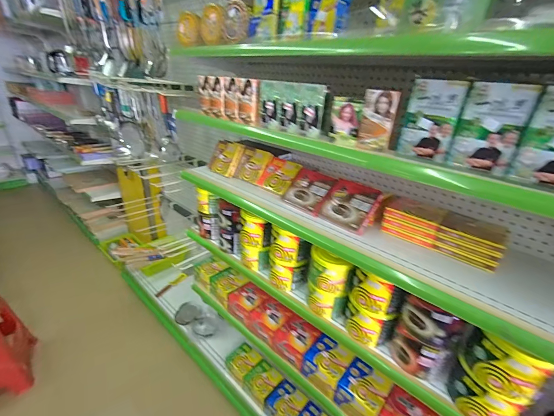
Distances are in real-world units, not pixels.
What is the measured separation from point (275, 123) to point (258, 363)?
127.3 cm

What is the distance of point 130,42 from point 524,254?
200.1 centimetres

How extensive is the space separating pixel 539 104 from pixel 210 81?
0.820m

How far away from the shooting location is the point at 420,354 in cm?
67.9

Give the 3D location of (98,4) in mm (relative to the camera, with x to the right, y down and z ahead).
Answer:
(-926, -1054, 1380)

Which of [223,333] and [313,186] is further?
[223,333]

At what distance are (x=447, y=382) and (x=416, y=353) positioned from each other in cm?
12.4

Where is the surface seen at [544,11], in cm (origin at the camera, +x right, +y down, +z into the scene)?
(42.3, -31.1, 42.1)

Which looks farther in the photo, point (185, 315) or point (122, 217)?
point (122, 217)

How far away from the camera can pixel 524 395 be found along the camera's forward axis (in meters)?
0.546

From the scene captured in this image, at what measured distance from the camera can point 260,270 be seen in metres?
1.039

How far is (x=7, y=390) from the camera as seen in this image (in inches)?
59.02

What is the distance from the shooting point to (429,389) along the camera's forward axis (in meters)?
0.682

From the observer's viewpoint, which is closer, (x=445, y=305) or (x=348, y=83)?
(x=445, y=305)

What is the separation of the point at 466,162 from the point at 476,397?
1.755 ft

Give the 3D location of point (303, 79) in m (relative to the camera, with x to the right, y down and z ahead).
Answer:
(0.109, -0.520, 1.078)

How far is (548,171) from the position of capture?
0.432 m

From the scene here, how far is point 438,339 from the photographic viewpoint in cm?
62.4

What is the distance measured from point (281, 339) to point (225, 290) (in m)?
0.384

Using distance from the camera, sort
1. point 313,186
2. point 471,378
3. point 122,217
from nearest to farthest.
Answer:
point 471,378, point 313,186, point 122,217

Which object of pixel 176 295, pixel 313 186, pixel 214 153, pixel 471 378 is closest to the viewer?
pixel 471 378

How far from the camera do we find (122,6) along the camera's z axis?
4.278 ft

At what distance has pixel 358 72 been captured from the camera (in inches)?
35.46
